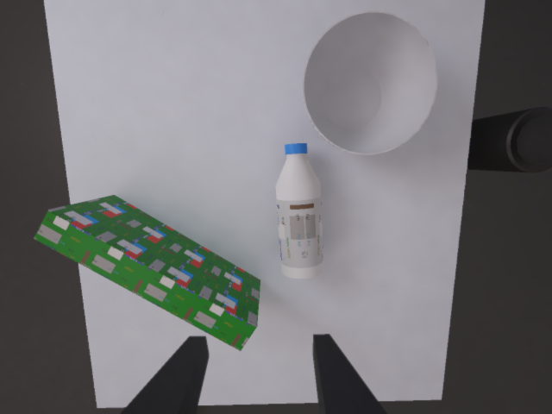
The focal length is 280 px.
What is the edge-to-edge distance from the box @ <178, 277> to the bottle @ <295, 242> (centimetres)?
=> about 4.0 cm
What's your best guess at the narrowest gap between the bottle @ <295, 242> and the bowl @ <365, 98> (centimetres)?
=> about 2.1 cm
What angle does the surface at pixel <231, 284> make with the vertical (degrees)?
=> about 0°
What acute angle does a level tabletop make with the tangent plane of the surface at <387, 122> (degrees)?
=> about 54°
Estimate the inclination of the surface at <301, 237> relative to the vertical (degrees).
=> about 87°
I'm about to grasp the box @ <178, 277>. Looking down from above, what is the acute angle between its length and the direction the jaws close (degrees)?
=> about 34°
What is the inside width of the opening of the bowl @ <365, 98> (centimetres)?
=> about 15.2 cm
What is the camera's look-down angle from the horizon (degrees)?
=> about 80°
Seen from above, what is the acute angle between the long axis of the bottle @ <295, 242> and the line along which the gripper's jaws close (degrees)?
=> about 88°
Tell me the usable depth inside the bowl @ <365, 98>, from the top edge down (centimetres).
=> about 7.0 cm
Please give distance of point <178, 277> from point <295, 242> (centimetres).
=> about 14.7 cm
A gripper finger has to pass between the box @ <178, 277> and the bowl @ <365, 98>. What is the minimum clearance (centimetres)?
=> about 21.7 cm
